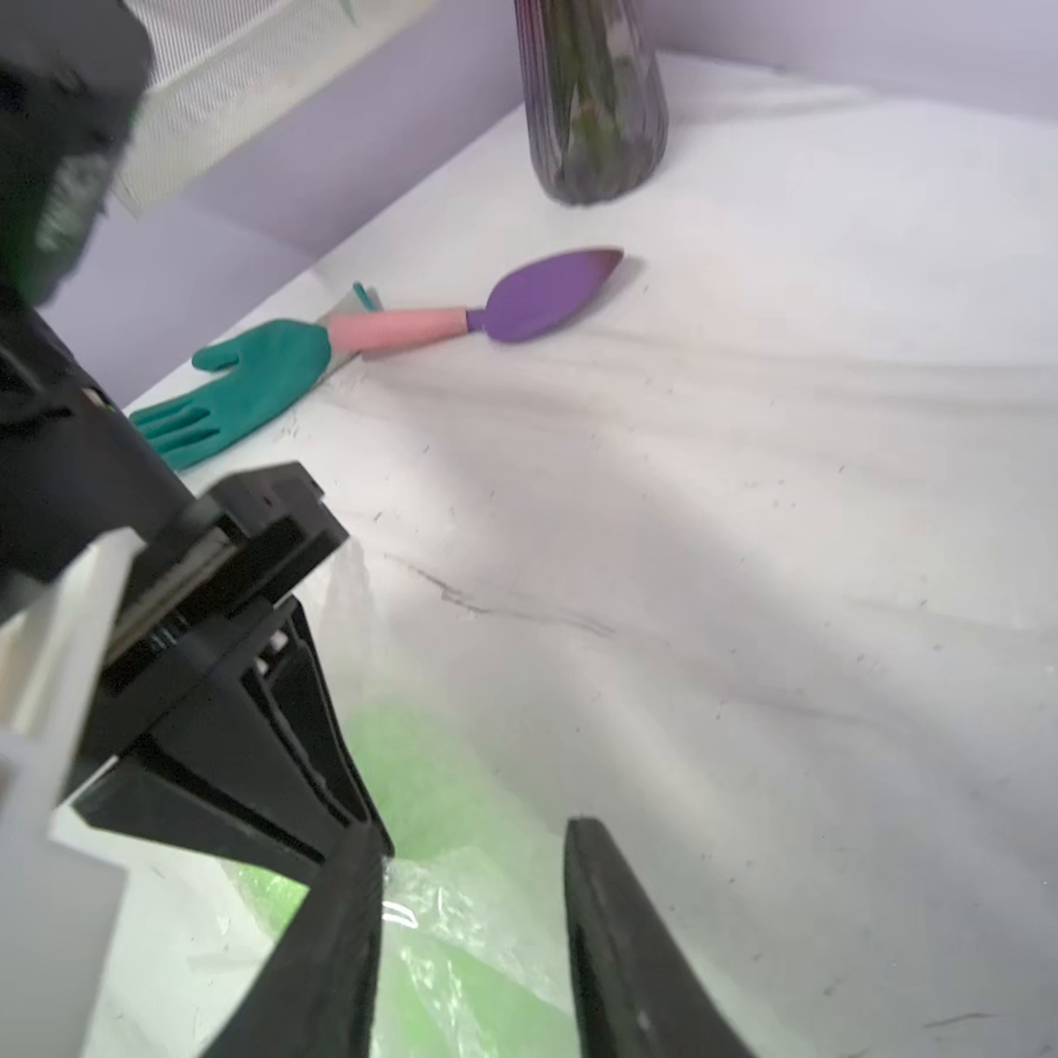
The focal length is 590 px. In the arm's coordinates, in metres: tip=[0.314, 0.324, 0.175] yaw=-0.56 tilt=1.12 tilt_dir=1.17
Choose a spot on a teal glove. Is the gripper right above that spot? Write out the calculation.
Teal glove: pixel (250, 383)
Going straight down, the gripper lands at: (610, 931)
Gap right in the picture: about -0.232 m
Gap up in the picture: about 0.342 m
Picture right, in the arm's axes = (cos(yaw), sin(yaw)) = (cos(-0.56), sin(-0.56)) = (0.847, -0.531)
Picture up, in the arm's axes = (-sin(yaw), cos(yaw)) = (0.531, 0.847)
Move = gap right * picture right + gap up * picture up = -0.232 * (0.847, -0.531) + 0.342 * (0.531, 0.847) = (-0.015, 0.413) m
New position = tip + move = (0.314, 0.324) + (-0.015, 0.413) = (0.299, 0.737) m
Length of the move = sqrt((-0.015)^2 + 0.413^2) = 0.413 m
Lined up (within 0.02 m)? 0.413 >= 0.02, so no
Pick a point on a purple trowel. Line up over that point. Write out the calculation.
Purple trowel: pixel (546, 294)
Going straight down, the gripper lands at: (610, 931)
Gap right in the picture: about 0.006 m, after correcting for the viewing angle (in raw pixels, the point is left of the landing spot)
Gap up in the picture: about 0.345 m
Picture right, in the arm's axes = (cos(yaw), sin(yaw)) = (cos(-0.56), sin(-0.56)) = (0.847, -0.531)
Picture up, in the arm's axes = (-sin(yaw), cos(yaw)) = (0.531, 0.847)
Move = gap right * picture right + gap up * picture up = 0.006 * (0.847, -0.531) + 0.345 * (0.531, 0.847) = (0.188, 0.289) m
New position = tip + move = (0.314, 0.324) + (0.188, 0.289) = (0.502, 0.613) m
Length of the move = sqrt(0.188^2 + 0.289^2) = 0.345 m
Lined up to begin with (within 0.02 m)? 0.345 >= 0.02, so no
